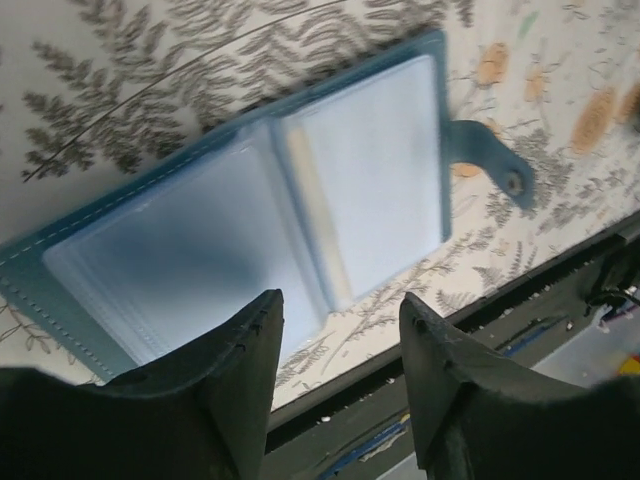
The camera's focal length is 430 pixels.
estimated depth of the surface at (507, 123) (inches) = 8
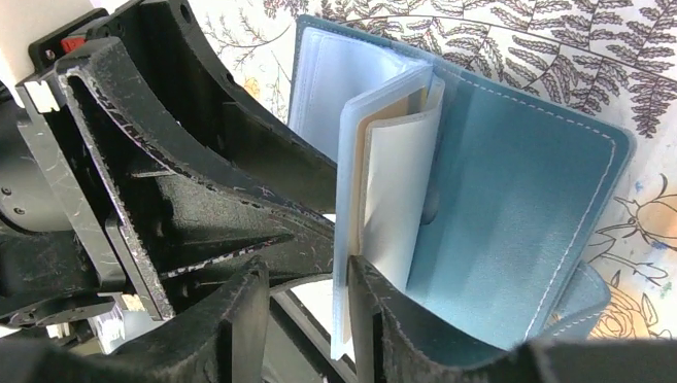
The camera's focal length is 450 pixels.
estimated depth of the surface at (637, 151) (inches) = 5
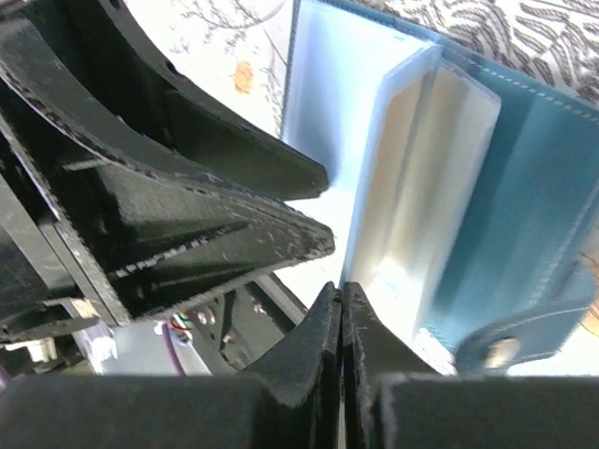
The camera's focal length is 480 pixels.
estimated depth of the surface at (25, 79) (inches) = 5
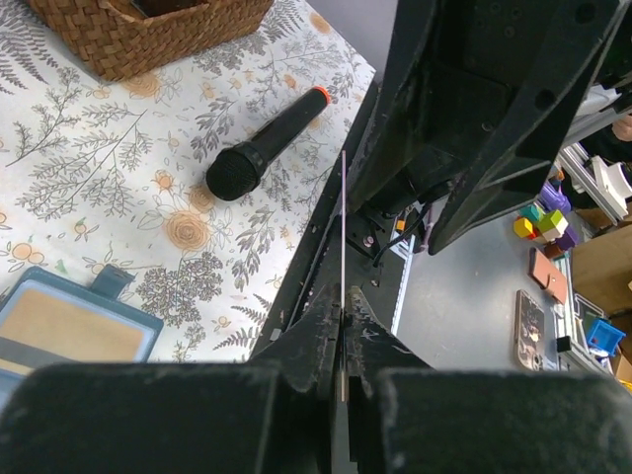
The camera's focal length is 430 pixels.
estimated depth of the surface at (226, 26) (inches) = 20
